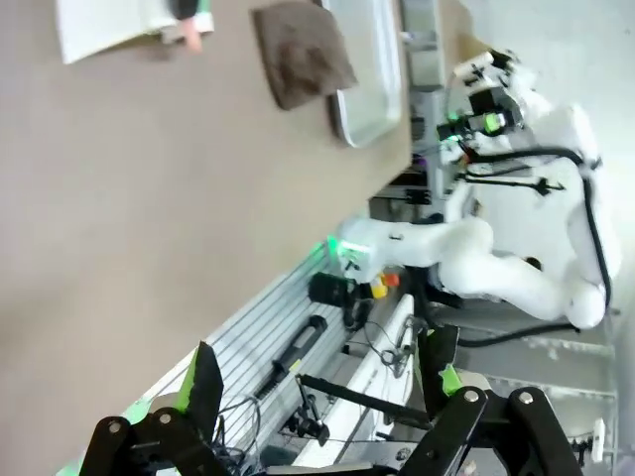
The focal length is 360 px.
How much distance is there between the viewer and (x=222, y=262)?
0.447 meters

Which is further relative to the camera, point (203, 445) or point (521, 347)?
point (521, 347)

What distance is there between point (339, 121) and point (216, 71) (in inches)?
11.15

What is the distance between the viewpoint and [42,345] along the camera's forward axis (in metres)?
0.251

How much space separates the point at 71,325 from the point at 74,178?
138 mm

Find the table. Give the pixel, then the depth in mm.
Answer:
[150, 198], 342 mm

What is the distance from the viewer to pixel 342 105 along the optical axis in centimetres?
59.9

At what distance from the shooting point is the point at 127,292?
33.3cm

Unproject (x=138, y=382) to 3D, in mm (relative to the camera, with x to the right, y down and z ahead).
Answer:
(-209, 142, 351)

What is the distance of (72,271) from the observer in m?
0.277

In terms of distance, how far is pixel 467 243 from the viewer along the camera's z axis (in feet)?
2.758

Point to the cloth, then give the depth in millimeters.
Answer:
(303, 64), 489 millimeters

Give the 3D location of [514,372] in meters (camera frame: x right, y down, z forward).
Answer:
(1.919, 1.171, 3.136)

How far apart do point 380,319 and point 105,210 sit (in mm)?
1038

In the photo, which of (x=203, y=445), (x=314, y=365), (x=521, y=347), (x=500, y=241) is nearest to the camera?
(x=203, y=445)

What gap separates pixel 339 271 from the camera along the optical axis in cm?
100.1

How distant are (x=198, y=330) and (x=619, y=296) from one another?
458.9 centimetres

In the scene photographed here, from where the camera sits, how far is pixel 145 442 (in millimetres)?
84

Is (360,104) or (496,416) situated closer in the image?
(496,416)
